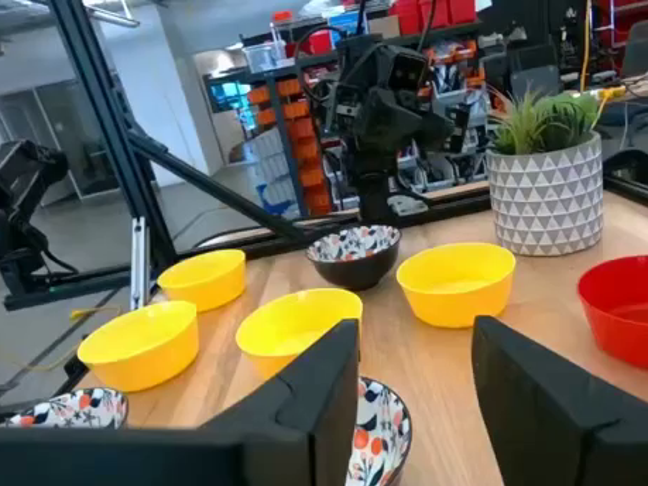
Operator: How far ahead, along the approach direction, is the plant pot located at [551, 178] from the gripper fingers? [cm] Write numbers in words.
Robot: forty centimetres
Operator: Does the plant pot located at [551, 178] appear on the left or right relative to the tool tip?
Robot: right
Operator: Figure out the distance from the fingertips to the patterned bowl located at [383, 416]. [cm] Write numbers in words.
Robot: twenty centimetres
